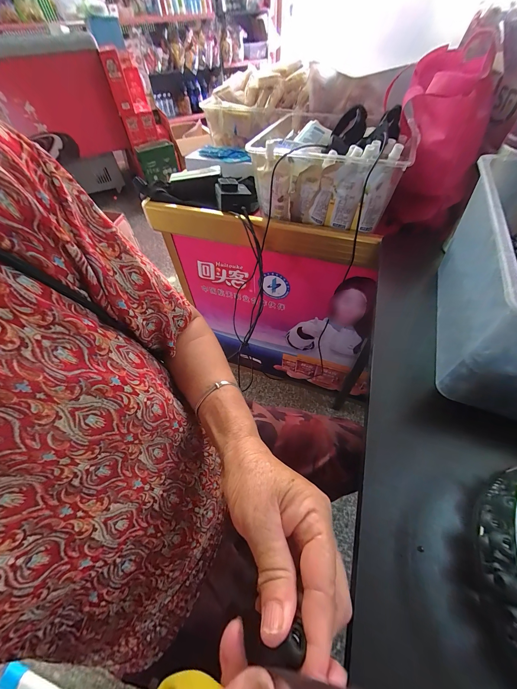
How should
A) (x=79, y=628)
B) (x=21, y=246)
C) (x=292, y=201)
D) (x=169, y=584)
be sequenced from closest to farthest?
(x=21, y=246) < (x=79, y=628) < (x=169, y=584) < (x=292, y=201)

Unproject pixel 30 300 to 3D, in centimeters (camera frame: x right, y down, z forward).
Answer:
(-13.4, -2.6, 14.7)

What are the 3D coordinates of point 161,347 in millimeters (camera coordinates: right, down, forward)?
(-114, 4, 291)

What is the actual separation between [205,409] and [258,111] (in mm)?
786

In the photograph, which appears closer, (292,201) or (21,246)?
(21,246)

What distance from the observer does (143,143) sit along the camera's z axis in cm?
175.2

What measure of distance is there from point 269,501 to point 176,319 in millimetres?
208

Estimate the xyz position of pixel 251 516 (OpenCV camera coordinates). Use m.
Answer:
(-0.004, 0.113, 0.162)

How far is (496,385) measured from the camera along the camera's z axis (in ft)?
0.738

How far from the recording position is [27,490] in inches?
6.36

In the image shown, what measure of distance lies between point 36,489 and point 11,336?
104mm

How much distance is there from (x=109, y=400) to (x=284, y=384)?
0.945 m

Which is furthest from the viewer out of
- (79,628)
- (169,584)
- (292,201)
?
(292,201)

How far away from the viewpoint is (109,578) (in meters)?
0.215

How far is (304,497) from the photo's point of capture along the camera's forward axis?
16.8cm

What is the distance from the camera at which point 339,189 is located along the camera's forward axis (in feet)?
1.522

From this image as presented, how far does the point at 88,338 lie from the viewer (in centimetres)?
18.1

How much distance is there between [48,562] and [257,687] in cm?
16.0

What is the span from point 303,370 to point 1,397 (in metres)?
0.893

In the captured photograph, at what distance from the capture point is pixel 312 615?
132mm

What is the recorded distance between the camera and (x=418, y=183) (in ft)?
1.665

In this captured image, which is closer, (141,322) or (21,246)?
(21,246)

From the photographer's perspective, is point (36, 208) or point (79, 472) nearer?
point (36, 208)
